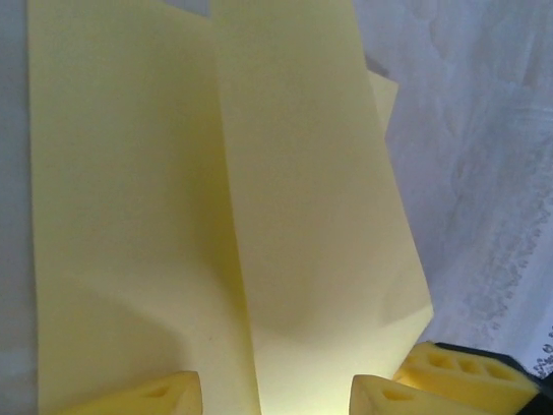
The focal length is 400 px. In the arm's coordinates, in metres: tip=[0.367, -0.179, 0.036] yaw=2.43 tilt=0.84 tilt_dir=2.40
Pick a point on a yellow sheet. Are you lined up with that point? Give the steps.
Yellow sheet: at (140, 282)
Where the gripper would land if lowered straight down: (217, 352)
Gap right in the picture ~ -0.017 m
Gap up in the picture ~ 0.030 m
Picture right, in the arm's axes = (cos(yaw), sin(yaw)) = (cos(2.43), sin(2.43)) = (-0.757, 0.653)
Picture up, in the arm's axes = (-sin(yaw), cos(yaw)) = (-0.653, -0.757)
Move = gap right * picture right + gap up * picture up = -0.017 * (-0.757, 0.653) + 0.030 * (-0.653, -0.757) = (-0.007, -0.034) m
New position = tip + move = (0.367, -0.179) + (-0.007, -0.034) = (0.360, -0.213) m
Distance to move = sqrt((-0.007)**2 + (-0.034)**2) = 0.035 m
Lined up (within 0.02 m)? 0.035 >= 0.02, so no
